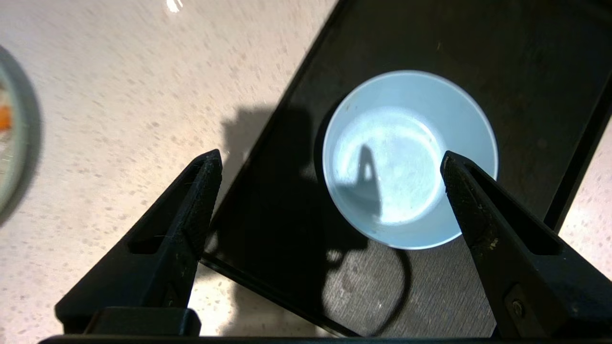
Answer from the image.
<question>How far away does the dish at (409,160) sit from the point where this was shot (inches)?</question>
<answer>about 9.9 inches</answer>
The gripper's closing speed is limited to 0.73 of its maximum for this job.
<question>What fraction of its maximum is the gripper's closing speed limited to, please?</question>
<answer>The closing speed is limited to 0.73 of its maximum.</answer>
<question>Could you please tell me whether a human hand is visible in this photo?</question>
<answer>No, there is no human hand in view.</answer>
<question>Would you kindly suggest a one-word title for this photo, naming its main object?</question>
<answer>Bowl</answer>
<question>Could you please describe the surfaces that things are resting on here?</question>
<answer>There is a black, tray-like surface lying on a pale, speckled countertop.</answer>
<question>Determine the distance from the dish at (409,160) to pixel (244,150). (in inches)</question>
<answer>about 5.4 inches</answer>
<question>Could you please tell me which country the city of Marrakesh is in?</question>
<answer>Morocco</answer>
